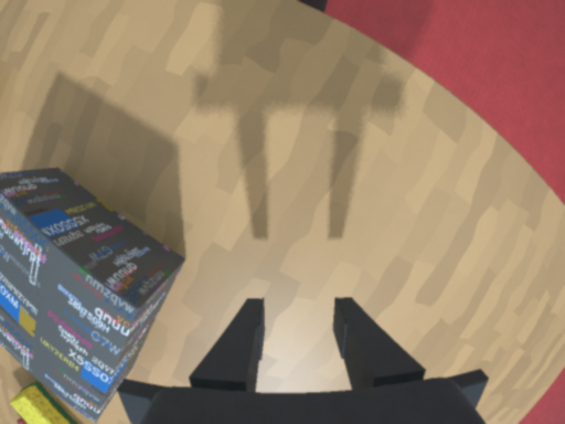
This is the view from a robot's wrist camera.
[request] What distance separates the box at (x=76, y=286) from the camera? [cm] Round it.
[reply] Around 9 cm.
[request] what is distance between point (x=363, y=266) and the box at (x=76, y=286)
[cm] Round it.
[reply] I'd say 14 cm.
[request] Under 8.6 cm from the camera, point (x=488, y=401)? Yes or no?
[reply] No.
